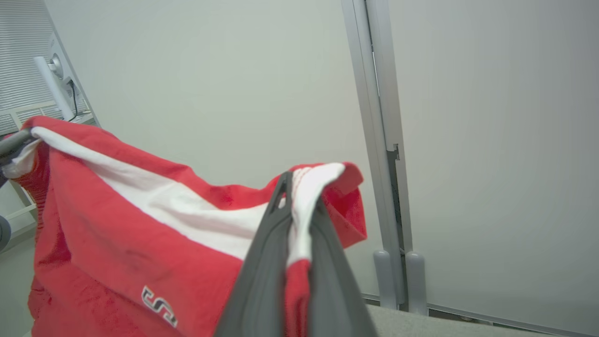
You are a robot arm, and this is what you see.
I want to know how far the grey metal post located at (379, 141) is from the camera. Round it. I'd estimate 48cm.
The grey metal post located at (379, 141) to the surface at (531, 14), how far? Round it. 29cm or so.
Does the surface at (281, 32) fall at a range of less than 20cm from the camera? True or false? false
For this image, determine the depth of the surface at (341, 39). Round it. 43cm or so.
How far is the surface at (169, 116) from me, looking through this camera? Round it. Looks like 72cm.
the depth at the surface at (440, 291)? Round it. 54cm from the camera.
